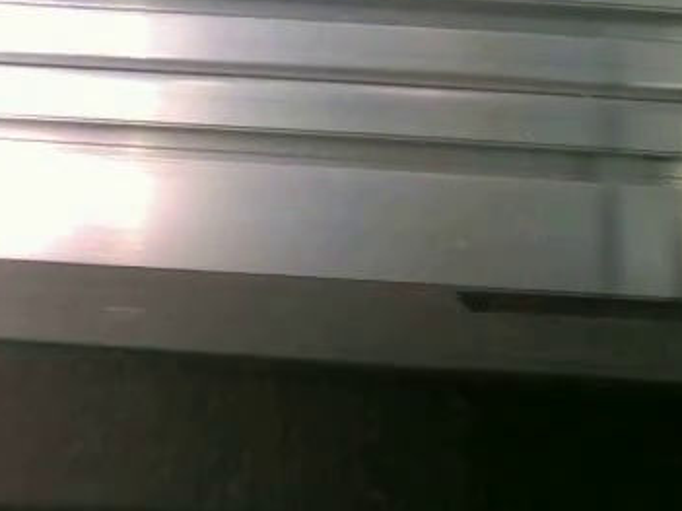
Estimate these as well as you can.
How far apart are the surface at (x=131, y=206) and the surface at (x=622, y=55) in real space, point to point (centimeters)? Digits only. 14.5
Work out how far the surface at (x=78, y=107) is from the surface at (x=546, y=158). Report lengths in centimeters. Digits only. 13.3
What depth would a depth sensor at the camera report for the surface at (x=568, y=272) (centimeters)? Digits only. 21.3
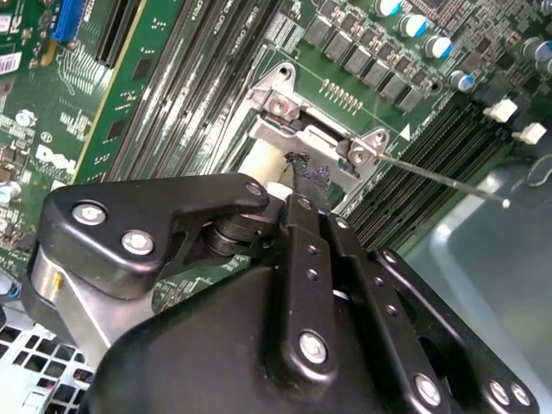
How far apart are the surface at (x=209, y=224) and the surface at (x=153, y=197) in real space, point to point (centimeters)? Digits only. 2.8
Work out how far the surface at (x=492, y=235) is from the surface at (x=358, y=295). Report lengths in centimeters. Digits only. 11.5
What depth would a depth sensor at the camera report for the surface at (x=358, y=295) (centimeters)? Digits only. 9.1
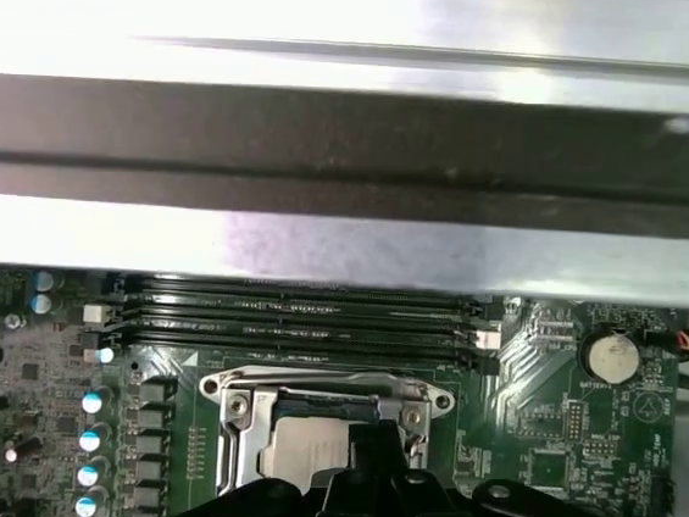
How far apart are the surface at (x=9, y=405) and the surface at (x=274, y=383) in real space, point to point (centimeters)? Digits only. 11.0
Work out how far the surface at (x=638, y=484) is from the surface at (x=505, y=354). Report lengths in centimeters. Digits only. 7.7
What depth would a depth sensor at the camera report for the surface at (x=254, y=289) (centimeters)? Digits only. 19.2
